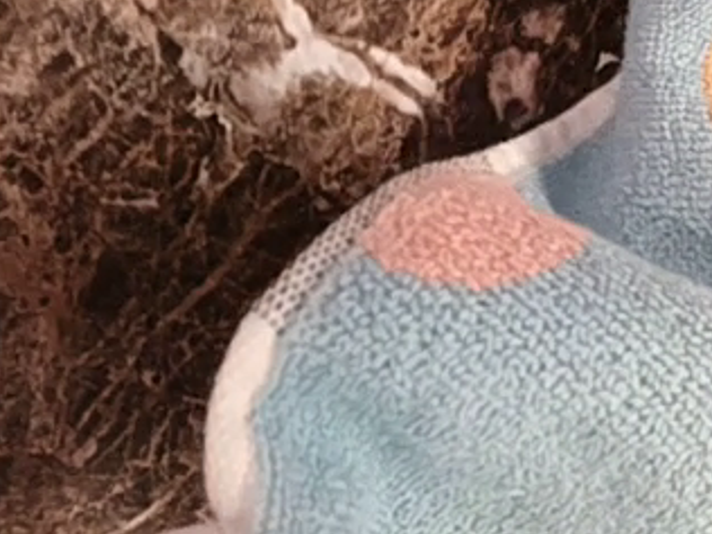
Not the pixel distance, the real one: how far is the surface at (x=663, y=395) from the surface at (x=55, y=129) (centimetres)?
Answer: Approx. 11.6 cm
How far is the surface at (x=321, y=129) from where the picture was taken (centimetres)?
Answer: Approx. 14.8 cm
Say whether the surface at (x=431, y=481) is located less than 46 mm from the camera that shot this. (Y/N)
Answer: N
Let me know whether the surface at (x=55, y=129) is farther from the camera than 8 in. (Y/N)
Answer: N
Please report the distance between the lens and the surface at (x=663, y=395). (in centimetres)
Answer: Approx. 8.6 cm
